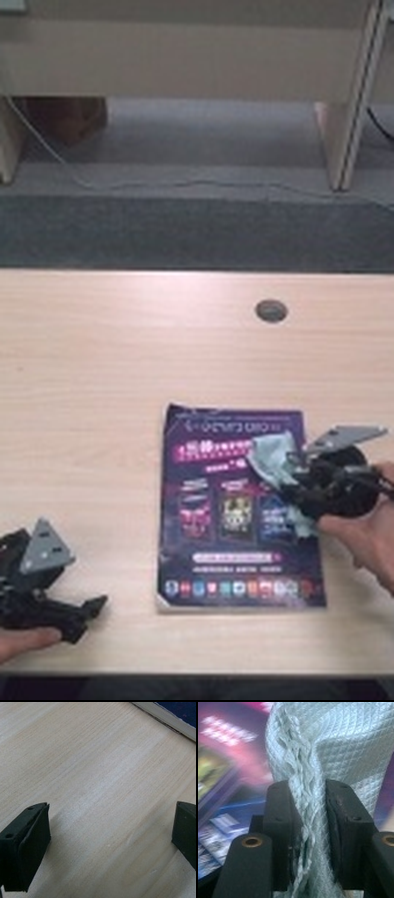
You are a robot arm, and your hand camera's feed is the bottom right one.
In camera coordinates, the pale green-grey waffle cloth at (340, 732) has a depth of 9.4 cm.
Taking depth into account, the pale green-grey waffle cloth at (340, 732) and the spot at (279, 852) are 5.0 cm apart.
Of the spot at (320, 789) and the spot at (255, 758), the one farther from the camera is the spot at (255, 758).
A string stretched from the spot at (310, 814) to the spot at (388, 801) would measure 5.9 cm.
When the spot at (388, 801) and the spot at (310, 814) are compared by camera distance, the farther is the spot at (388, 801).
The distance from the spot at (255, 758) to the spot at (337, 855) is 7.1 cm.
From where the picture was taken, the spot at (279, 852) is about 7.3 cm away.
